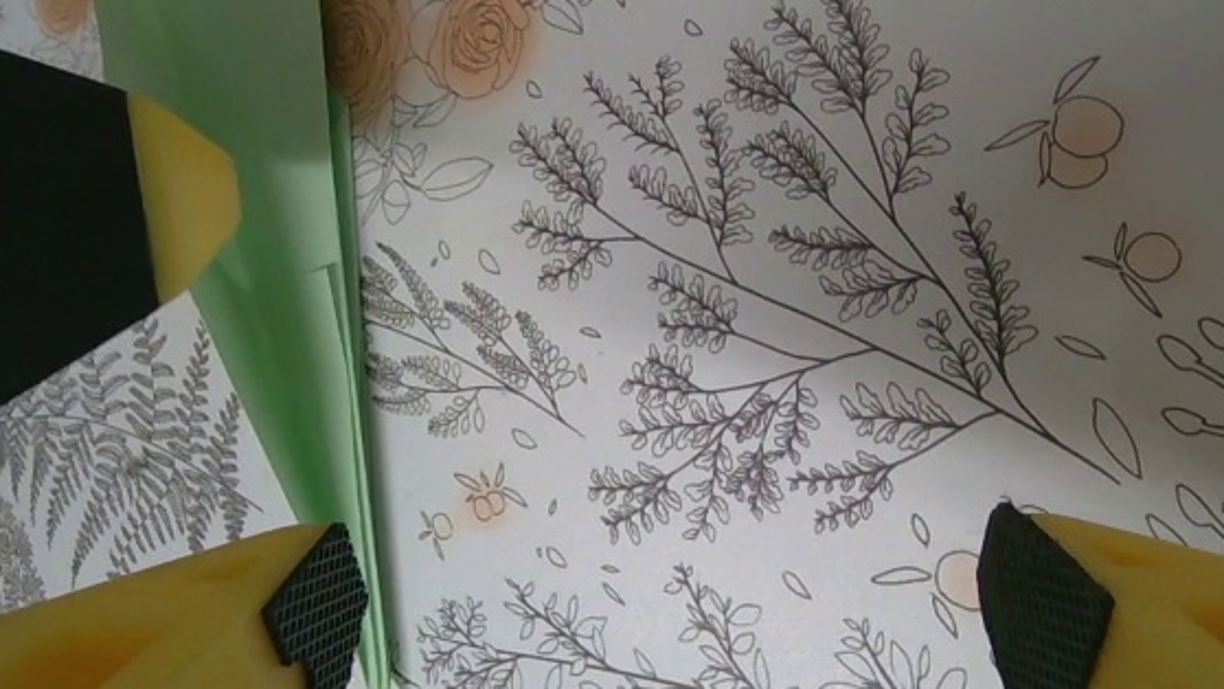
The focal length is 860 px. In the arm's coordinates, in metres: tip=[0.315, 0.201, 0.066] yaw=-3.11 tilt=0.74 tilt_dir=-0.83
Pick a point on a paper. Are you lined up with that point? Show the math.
Paper: at (211, 34)
Going straight down, the gripper lands at: (842, 476)
Error right in the image ~ -0.170 m
Error up in the image ~ 0.105 m
Image right, in the arm's axes = (cos(yaw), sin(yaw)) = (cos(-3.11), sin(-3.11)) = (-1.000, -0.032)
Image up, in the arm's axes = (-sin(yaw), cos(yaw)) = (0.032, -1.000)
Move = error right * image right + error up * image up = -0.170 * (-1.000, -0.032) + 0.105 * (0.032, -1.000) = (0.173, -0.100) m
New position = tip + move = (0.315, 0.201) + (0.173, -0.100) = (0.488, 0.101) m
Length of the move = sqrt(0.173**2 + (-0.100)**2) = 0.200 m
Lined up (within 0.02 m)? 0.200 >= 0.02, so no
